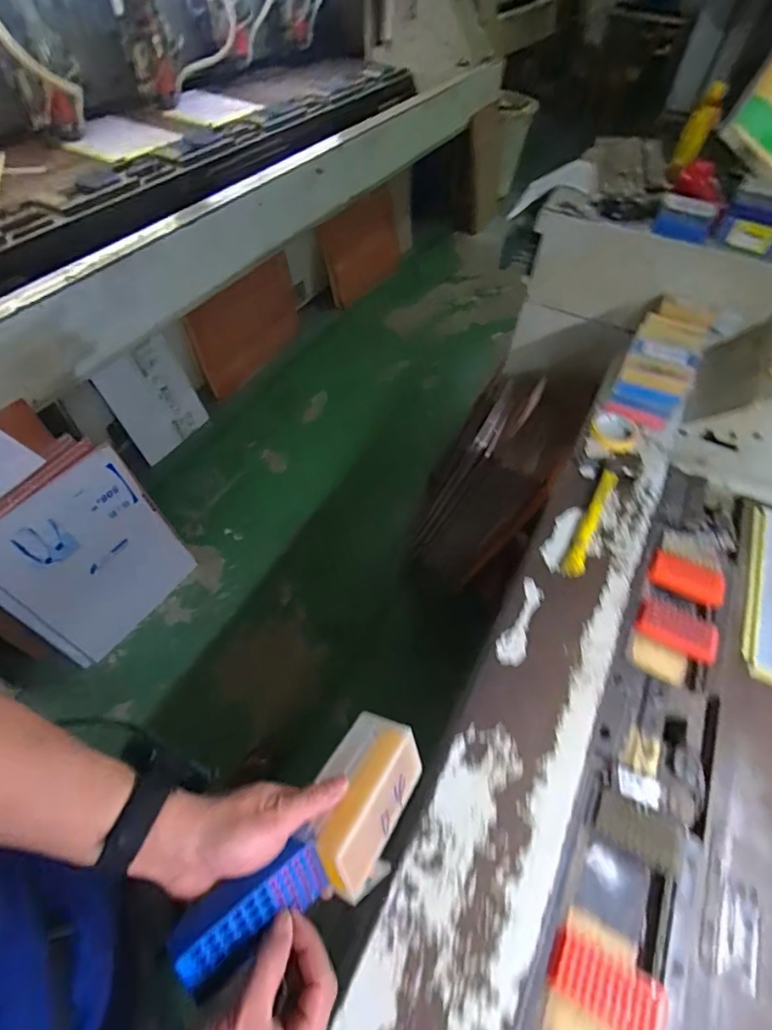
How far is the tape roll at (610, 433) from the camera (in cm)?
95.6
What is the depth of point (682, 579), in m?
0.82
